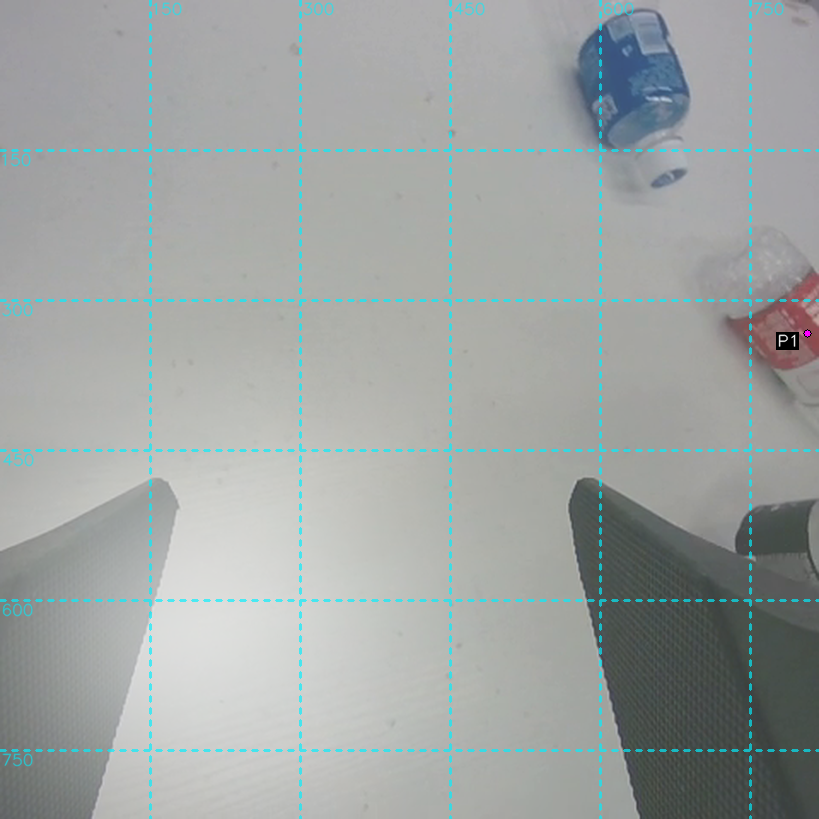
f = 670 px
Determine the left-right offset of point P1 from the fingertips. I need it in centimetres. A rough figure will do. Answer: 29 to the right
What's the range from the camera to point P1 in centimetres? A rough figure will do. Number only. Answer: 46
